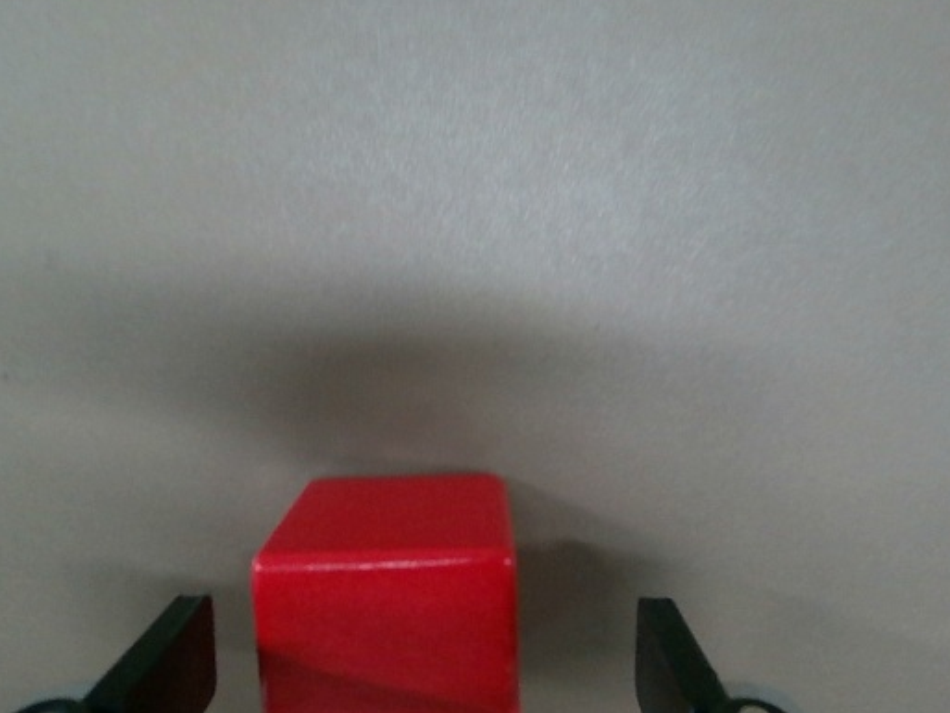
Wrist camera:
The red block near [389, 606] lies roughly 1.3 inches from the fingertips.
